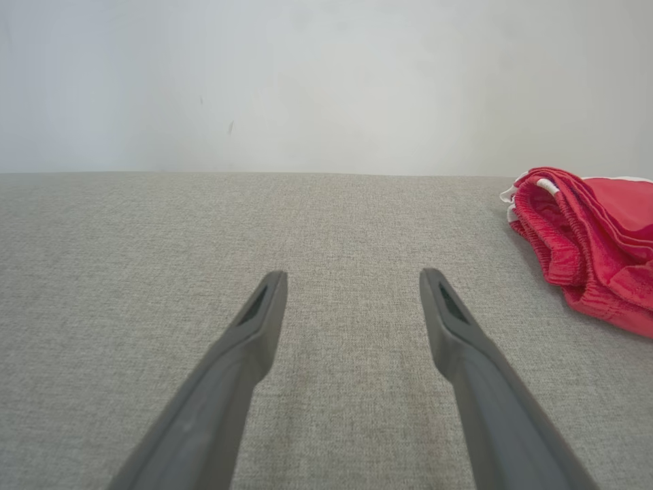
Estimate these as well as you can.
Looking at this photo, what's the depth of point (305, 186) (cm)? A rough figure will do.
32cm
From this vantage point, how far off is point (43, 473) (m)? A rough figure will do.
0.13m
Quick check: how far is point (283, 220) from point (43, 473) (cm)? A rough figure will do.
18cm
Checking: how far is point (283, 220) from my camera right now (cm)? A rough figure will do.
26cm
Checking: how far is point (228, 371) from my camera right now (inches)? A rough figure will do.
3in
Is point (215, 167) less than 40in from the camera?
yes
